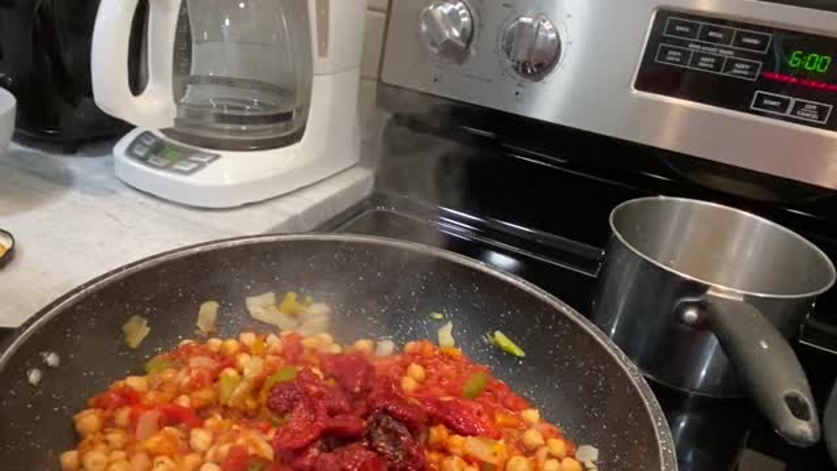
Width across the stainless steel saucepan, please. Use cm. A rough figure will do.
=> 14
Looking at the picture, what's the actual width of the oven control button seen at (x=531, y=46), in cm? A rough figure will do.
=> 5
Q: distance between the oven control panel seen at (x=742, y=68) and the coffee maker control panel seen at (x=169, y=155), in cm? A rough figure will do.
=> 48
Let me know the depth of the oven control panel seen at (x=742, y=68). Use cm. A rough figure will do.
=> 87
